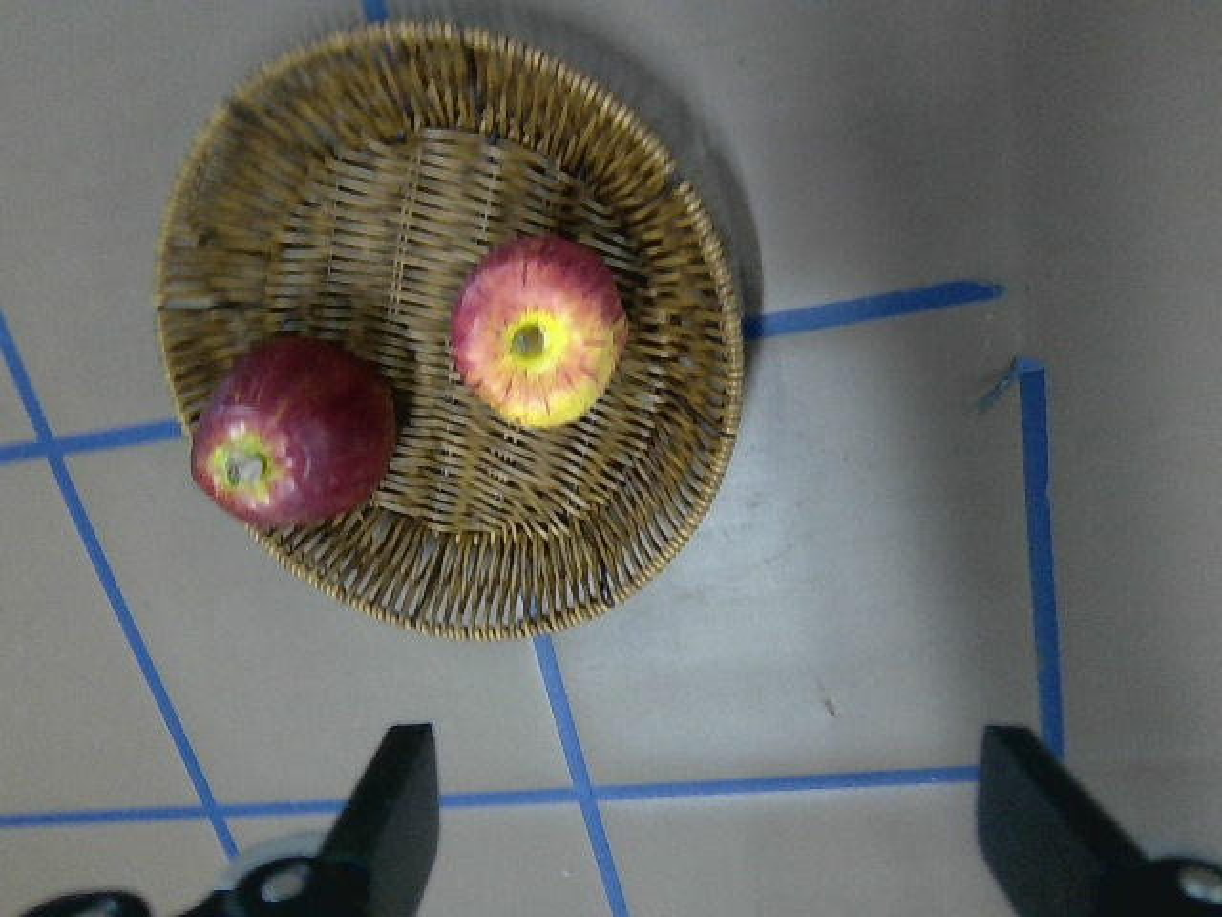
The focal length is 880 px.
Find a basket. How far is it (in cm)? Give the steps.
Position in the image: (358, 176)
Endpoints: (284, 58), (621, 600)
Size in pixels = √((621 - 284)² + (600 - 58)²) = 638 px
Physical size ≈ 24.8 cm
Depth = focal length · physical size / size in pixels = 880 · 24.8 / 638 = 34.2 cm
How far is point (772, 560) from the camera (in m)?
0.396
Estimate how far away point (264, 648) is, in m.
0.455
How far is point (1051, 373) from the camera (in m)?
0.350
